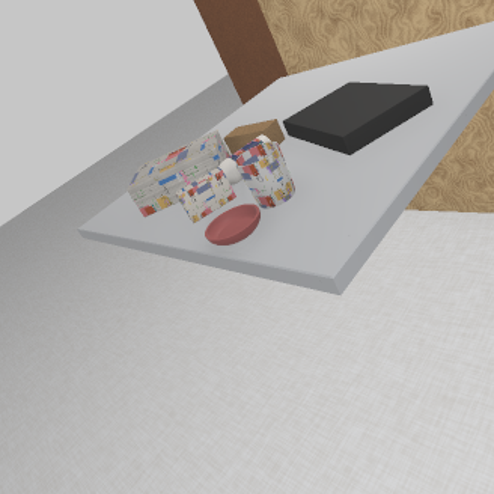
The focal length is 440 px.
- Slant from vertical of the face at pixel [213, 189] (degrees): 0
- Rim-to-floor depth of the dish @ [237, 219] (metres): 0.018
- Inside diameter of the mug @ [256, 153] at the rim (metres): 0.073
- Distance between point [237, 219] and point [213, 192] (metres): 0.094
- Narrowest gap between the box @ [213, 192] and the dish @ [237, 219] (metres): 0.074
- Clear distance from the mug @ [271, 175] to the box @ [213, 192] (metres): 0.064
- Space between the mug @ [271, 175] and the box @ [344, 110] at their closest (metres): 0.098
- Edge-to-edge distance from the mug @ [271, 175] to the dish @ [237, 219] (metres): 0.013
